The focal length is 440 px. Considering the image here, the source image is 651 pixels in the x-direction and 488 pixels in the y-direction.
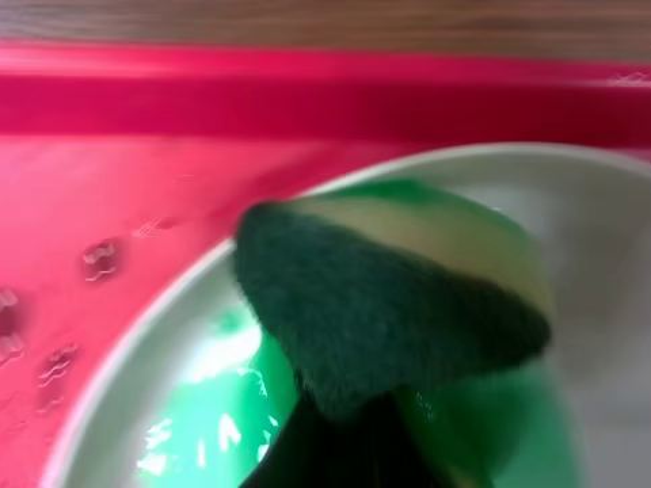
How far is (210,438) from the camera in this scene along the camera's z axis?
0.334 ft

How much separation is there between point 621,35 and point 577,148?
0.031 metres

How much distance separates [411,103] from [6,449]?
0.391 ft

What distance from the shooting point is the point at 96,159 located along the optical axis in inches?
3.71

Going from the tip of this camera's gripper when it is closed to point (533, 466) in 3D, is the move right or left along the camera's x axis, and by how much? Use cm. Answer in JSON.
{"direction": "right", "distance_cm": 5.0}

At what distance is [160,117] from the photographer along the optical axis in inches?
3.52

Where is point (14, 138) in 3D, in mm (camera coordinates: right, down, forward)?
(-63, -21, 92)

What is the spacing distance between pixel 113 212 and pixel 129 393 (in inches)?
1.59

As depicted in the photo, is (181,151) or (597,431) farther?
(597,431)

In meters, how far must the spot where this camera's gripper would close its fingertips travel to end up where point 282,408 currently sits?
0.014

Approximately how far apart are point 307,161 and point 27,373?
0.258ft

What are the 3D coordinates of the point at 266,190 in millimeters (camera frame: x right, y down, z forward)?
(-13, -12, 98)

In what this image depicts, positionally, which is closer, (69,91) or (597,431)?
(69,91)

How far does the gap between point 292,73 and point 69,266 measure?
0.208 ft

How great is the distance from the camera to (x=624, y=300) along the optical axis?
11.0cm

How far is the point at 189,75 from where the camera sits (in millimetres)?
80

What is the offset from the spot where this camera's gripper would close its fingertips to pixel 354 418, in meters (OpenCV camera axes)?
(0.001, -0.005, -0.021)

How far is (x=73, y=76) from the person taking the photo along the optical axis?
3.13 inches

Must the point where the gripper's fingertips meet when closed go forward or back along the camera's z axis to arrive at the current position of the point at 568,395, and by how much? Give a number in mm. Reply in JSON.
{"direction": "forward", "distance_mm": 18}

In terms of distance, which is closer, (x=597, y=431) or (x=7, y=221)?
(x=7, y=221)

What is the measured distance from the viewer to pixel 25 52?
7.8 cm

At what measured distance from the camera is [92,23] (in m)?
0.093

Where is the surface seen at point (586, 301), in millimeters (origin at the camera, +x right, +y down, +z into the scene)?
(67, 15, 109)

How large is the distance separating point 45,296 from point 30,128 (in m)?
0.036

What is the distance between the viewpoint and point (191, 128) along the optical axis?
93 millimetres
